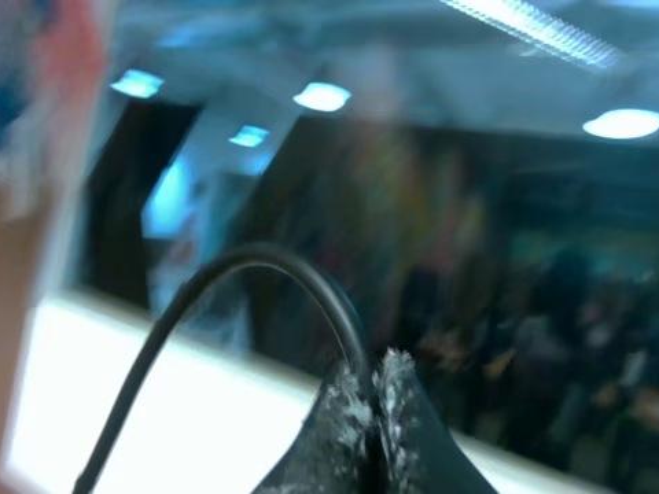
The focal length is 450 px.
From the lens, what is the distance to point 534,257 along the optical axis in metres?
0.60

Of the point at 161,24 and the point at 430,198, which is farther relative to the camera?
the point at 161,24

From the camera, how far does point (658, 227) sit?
1.780 ft

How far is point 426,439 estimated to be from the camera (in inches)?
2.55

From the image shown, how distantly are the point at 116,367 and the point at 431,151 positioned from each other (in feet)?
2.34

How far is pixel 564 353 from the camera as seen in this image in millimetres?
577

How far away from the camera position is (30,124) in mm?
979

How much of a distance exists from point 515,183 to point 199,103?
616 mm

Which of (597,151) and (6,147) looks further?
(6,147)

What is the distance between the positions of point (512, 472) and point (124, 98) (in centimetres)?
100.2

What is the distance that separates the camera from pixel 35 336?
3.317ft

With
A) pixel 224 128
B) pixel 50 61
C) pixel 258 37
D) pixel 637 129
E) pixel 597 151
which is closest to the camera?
pixel 637 129

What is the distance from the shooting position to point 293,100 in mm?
797

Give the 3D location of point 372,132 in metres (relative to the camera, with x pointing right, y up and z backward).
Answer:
(0.072, 0.188, -0.728)

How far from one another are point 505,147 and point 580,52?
150mm

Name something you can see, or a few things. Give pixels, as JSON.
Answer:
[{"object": "black cable strand", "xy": [220, 265]}]

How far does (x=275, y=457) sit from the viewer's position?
684mm

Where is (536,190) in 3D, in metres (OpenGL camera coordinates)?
(0.294, 0.081, -0.611)
